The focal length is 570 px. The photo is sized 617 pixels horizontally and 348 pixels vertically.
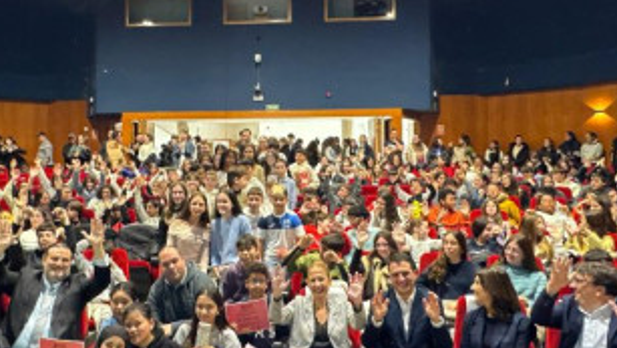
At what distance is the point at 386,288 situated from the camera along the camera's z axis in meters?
3.56

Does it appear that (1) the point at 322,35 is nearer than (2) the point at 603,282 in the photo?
No

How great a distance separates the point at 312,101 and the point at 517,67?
515 centimetres

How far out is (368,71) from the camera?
1401 cm

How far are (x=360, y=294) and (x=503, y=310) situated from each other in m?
0.78

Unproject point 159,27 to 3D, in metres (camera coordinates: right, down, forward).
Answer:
(-3.82, -3.73, 13.92)

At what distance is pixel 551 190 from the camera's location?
25.7 feet

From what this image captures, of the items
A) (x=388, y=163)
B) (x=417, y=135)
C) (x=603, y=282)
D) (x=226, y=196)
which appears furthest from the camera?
(x=417, y=135)

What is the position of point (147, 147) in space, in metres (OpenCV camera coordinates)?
(-3.26, -0.53, 11.03)

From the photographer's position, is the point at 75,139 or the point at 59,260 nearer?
the point at 59,260

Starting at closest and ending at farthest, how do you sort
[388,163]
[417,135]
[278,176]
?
[278,176], [388,163], [417,135]

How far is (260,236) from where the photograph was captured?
5119 mm

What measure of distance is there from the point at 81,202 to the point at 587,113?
37.6 feet

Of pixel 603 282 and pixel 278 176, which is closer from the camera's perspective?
pixel 603 282

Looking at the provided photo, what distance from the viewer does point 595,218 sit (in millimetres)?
5312

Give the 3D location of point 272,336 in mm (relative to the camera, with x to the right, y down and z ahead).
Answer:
(-245, 1011, 3570)

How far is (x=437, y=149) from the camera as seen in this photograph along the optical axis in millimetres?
12628

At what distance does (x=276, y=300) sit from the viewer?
3.65 metres

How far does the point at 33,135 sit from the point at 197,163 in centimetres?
757

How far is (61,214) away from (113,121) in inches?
375

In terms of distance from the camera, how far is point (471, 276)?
4.27 m

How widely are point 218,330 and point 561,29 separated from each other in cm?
1299

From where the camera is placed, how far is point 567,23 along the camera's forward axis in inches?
539
